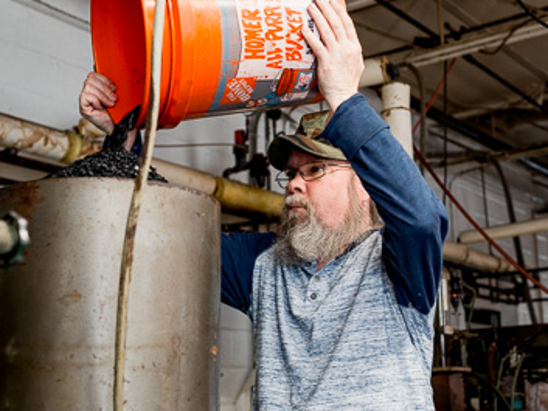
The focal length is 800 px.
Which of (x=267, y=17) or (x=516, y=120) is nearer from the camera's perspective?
(x=267, y=17)

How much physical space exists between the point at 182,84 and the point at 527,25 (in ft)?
10.5

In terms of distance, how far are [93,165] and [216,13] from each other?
27 cm

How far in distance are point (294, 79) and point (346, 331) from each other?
49 centimetres

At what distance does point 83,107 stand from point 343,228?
0.57 meters

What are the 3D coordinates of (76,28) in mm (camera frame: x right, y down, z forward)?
(-864, -775, 3602)

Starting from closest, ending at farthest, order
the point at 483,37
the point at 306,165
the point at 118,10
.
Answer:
1. the point at 118,10
2. the point at 306,165
3. the point at 483,37

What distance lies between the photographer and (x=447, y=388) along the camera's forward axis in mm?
3453

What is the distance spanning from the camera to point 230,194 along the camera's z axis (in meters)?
3.48

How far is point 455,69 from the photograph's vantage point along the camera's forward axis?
5.24 m

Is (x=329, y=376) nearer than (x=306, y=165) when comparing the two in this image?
Yes

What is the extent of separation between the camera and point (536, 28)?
3.90 meters

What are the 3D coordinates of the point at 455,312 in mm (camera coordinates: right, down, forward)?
(912, 537, 3973)

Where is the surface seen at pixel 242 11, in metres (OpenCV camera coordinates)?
(-0.04, -0.26, 1.11)

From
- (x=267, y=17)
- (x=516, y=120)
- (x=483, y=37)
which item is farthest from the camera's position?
(x=516, y=120)

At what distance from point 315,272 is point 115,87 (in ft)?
1.68

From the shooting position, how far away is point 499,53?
5.04m

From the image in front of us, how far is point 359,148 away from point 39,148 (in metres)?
1.96

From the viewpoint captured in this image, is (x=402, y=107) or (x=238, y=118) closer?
(x=402, y=107)

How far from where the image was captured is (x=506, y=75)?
5408 mm

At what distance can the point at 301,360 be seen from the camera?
1444 millimetres

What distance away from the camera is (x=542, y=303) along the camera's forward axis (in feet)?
24.1

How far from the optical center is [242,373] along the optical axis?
402 cm
